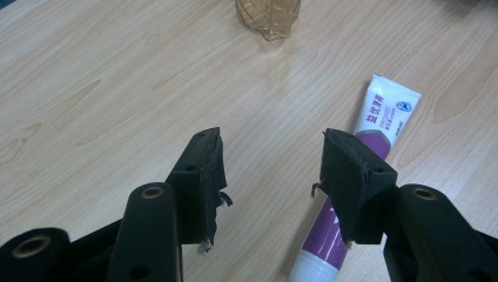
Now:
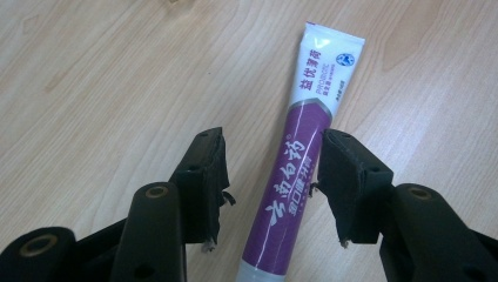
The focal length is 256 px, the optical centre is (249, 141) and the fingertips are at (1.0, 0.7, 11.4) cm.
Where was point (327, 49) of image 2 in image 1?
[389, 96]
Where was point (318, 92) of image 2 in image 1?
[381, 126]
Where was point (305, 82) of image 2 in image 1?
[371, 117]
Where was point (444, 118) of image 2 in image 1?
[487, 169]
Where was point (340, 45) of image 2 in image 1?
[400, 95]
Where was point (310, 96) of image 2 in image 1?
[375, 128]
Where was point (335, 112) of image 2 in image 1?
[393, 145]
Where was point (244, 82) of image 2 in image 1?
[316, 110]
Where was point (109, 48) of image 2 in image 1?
[209, 66]
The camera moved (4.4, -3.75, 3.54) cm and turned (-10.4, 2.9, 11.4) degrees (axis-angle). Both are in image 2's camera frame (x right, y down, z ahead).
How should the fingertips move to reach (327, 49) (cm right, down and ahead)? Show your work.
Same point in image 1: (389, 96)
Lens distortion: small
Corrected for the turn = (389, 96) rotated by (10.4, -2.9, -11.4) degrees = (364, 21)
Shift in x = 364 - 327 = 37 px
Pixels from centre = 364 - 249 = 115 px
Depth = (focal length * move right - pixels from centre * move ahead) / shift = (256 * 4.4 - 115 * 3.54) / 37 = (1126.4 - 407.1) / 37 = 719.3 / 37 = 19.4 cm
Right of the camera = (x - centre x) * depth / focal length = (327 - 249) * 19.4 / 256 = 5.9 cm
Down from the camera = (y - centre y) * depth / focal length = (49 - 141) * 19.4 / 256 = -7.0 cm
From the fingertips = (right, down, depth) - fingertips = (5.9, -7.0, 19.4) - (1.0, 0.7, 11.4) = (4.9, -7.7, 8.0) cm
Between the fingers? no
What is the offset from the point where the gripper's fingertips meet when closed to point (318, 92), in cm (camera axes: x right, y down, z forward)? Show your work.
Same point in image 1: (381, 126)
Lens distortion: small
Corrected for the turn = (381, 126) rotated by (10.4, -2.9, -11.4) degrees = (359, 54)
Shift in x = 359 - 318 = 41 px
Pixels from centre = 359 - 249 = 110 px
Depth = (focal length * move right - pixels from centre * move ahead) / shift = (256 * 4.4 - 110 * 3.54) / 41 = (1126.4 - 389.4) / 41 = 737 / 41 = 18.0 cm
Right of the camera = (x - centre x) * depth / focal length = (318 - 249) * 18.0 / 256 = 4.9 cm
Down from the camera = (y - centre y) * depth / focal length = (92 - 141) * 18.0 / 256 = -3.4 cm
From the fingertips = (right, down, depth) - fingertips = (4.9, -3.4, 18.0) - (1.0, 0.7, 11.4) = (3.9, -4.1, 6.6) cm
Between the fingers? no
